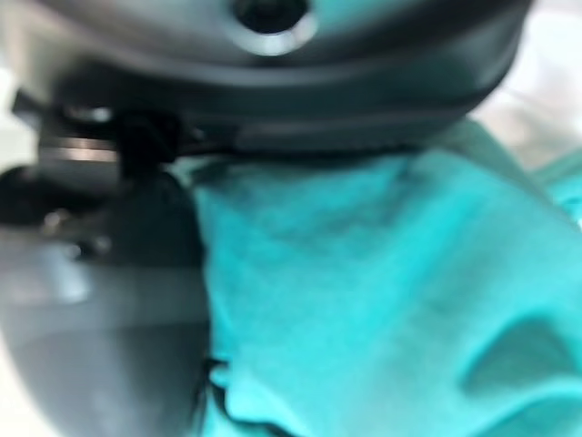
the surface at 417,119 or the surface at 43,35 farther away ... surface at 417,119
the surface at 322,381 observed depth (centimeters) ... 7.3
Euclidean distance the surface at 264,361 to the surface at 43,35 (centimeters) ... 7.9
the surface at 264,361 distance from lens (centimeters) ... 7.1
